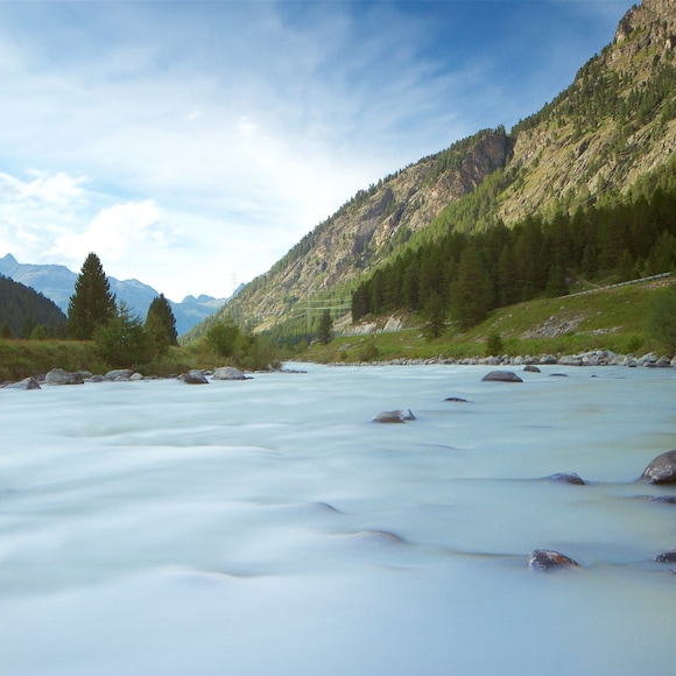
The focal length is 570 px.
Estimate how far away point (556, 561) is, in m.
3.885
